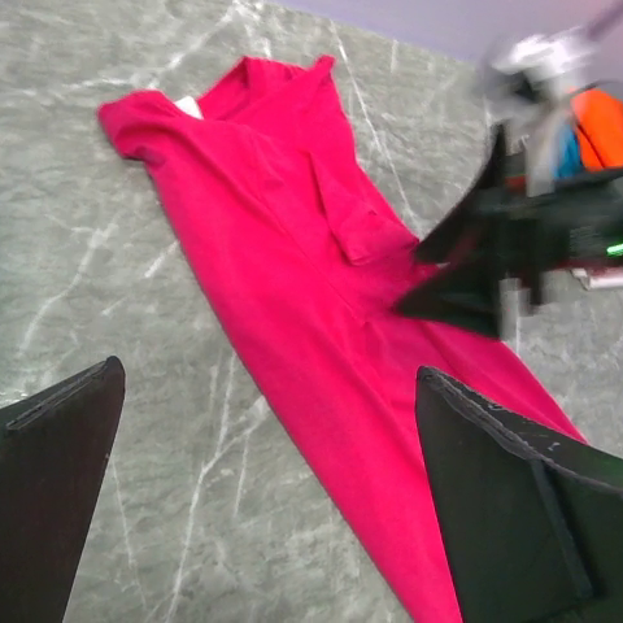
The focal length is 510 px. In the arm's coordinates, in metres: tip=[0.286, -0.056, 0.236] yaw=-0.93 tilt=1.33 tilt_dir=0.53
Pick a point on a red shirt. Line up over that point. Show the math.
Red shirt: pixel (296, 249)
Spot straight below the gripper: (141, 467)
Gap right in the picture ≈ 0.102 m
Gap up in the picture ≈ 0.181 m
Picture right, in the arm's axes = (cos(yaw), sin(yaw)) = (cos(-0.93), sin(-0.93)) = (0.598, -0.802)
Picture up, in the arm's axes = (-sin(yaw), cos(yaw)) = (0.802, 0.598)
Move = gap right × picture right + gap up × picture up = 0.102 × (0.598, -0.802) + 0.181 × (0.802, 0.598) = (0.206, 0.026) m
Target = tip + move = (0.286, -0.056) + (0.206, 0.026) = (0.492, -0.030) m
Length of the move = √(0.206² + 0.026²) = 0.208 m
Lined up to begin with (within 0.02 m)? 0.208 ≥ 0.02, so no
